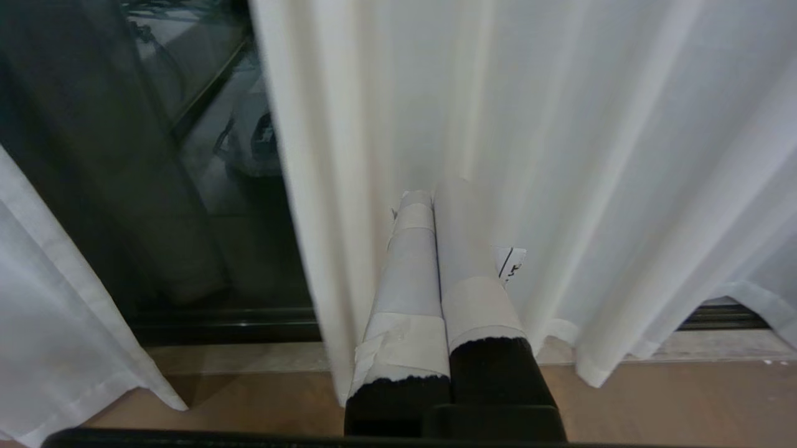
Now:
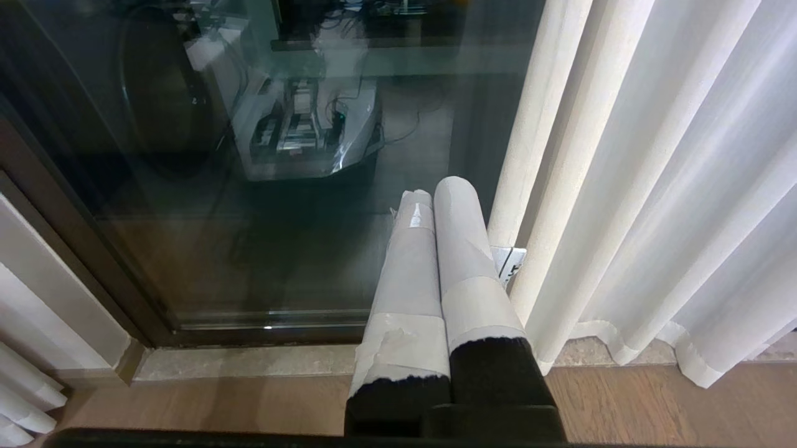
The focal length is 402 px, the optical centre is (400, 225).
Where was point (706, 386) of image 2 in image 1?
[597, 385]
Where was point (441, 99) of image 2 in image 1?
hidden
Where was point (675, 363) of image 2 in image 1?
[571, 363]
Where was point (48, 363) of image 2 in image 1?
out of view
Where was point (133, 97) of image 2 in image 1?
out of view
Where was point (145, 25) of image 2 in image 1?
out of view
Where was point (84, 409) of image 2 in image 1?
out of view
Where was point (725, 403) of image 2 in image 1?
[613, 402]
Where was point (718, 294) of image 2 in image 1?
[599, 294]
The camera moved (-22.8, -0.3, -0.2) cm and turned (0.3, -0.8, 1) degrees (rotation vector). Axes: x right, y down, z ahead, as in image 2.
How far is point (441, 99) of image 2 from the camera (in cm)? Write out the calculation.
Same point in image 1: hidden, so can't triangulate
Depth ≈ 59.2 cm
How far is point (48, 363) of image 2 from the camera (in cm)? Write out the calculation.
Same point in image 1: out of view, so can't triangulate
Depth ≈ 91.8 cm
